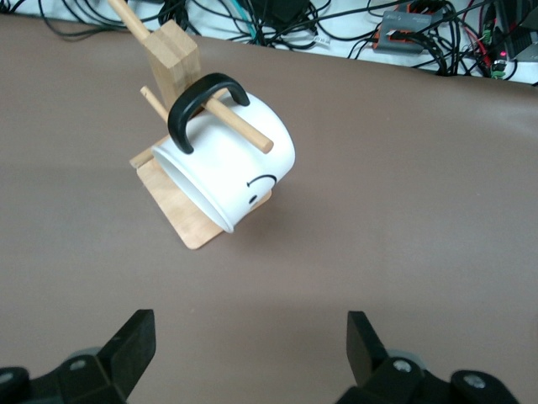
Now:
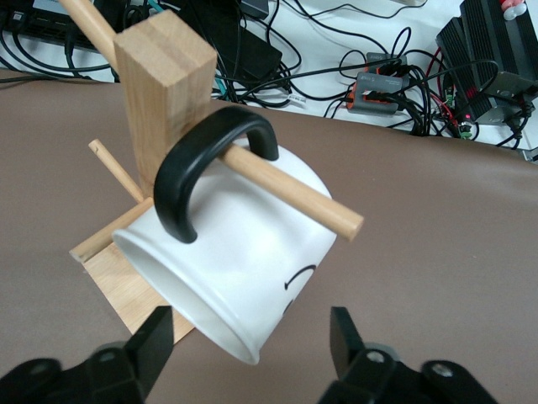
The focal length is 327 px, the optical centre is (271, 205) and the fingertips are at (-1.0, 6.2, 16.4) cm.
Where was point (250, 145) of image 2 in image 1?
[232, 96]
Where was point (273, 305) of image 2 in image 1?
[241, 195]
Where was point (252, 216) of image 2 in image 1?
[228, 141]
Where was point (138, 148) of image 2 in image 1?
[164, 97]
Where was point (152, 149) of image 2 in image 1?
[170, 98]
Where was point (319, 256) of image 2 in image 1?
[277, 170]
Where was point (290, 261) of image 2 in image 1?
[253, 170]
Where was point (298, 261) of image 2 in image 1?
[259, 171]
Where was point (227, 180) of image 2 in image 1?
[214, 118]
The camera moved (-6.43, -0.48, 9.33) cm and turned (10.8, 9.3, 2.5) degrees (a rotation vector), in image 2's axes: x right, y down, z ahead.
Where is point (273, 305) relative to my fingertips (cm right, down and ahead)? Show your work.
In image 1: (241, 195)
Lens distortion: small
Without the rotation = (241, 195) rotated by (-10.8, -9.3, -2.5) degrees = (186, 260)
Shift in x = 186 - 273 = -87 px
Pixels from centre = 186 - 271 = -85 px
Depth = (focal length * move right - pixels from centre * move ahead) / shift = (327 * (-6.43) - (-85) * 9.33) / (-87) = (-2102.61 - (-793.05)) / (-87) = -1309.56 / (-87) = 15.1 cm
Right of the camera = (x - centre x) * depth / focal length = (273 - 271) * 15.1 / 327 = 0.1 cm
Down from the camera = (y - centre y) * depth / focal length = (305 - 205) * 15.1 / 327 = 4.6 cm
From the fingertips = (right, down, depth) - fingertips = (0.1, 4.6, 15.1) - (-1.0, 6.2, 16.4) = (1.1, -1.6, -1.3) cm
Between the fingers? maybe
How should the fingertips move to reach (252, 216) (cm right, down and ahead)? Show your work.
In image 1: (228, 141)
Lens distortion: small
Without the rotation = (228, 141) rotated by (-10.8, -9.3, -2.5) degrees = (172, 206)
Shift in x = 172 - 252 = -80 px
Pixels from centre = 172 - 271 = -99 px
Depth = (focal length * move right - pixels from centre * move ahead) / shift = (327 * (-6.43) - (-99) * 9.33) / (-80) = (-2102.61 - (-923.67)) / (-80) = -1178.94 / (-80) = 14.7 cm
Right of the camera = (x - centre x) * depth / focal length = (252 - 271) * 14.7 / 327 = -0.9 cm
Down from the camera = (y - centre y) * depth / focal length = (216 - 205) * 14.7 / 327 = 0.5 cm
From the fingertips = (right, down, depth) - fingertips = (-0.9, 0.5, 14.7) - (-1.0, 6.2, 16.4) = (0.1, -5.7, -1.7) cm
Between the fingers? no
